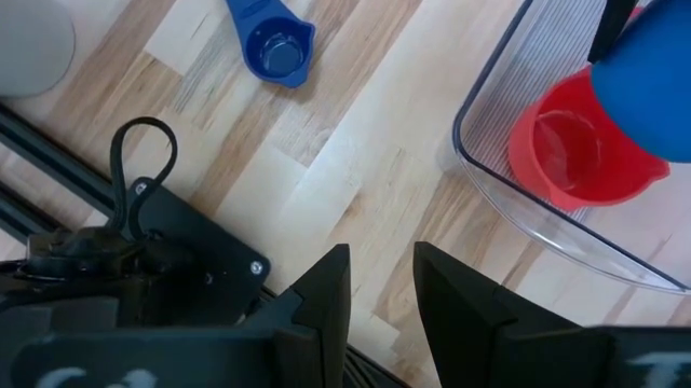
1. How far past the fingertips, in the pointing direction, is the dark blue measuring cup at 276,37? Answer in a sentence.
Along where the gripper points, the separation between its tips and the dark blue measuring cup at 276,37 is 20.9 cm.
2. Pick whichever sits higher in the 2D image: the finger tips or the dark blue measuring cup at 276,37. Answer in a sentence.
In the 2D image, the dark blue measuring cup at 276,37 appears higher than the finger tips.
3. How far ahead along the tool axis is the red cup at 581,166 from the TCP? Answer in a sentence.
Projected onto the approach axis, the distance from the fingertips to the red cup at 581,166 comes to 15.9 cm.
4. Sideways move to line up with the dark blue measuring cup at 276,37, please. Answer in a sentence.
The left-right offset of the dark blue measuring cup at 276,37 with respect to the end effector is 6.8 cm left.
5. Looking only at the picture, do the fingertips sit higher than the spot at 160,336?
Yes.
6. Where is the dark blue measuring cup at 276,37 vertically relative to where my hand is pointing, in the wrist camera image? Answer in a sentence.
To line the gripper up with the dark blue measuring cup at 276,37 in its own frame, it must move 8.1 cm up.
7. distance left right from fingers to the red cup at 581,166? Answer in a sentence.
I need to move sideways to line up with the red cup at 581,166, and the move is 16.6 cm right.
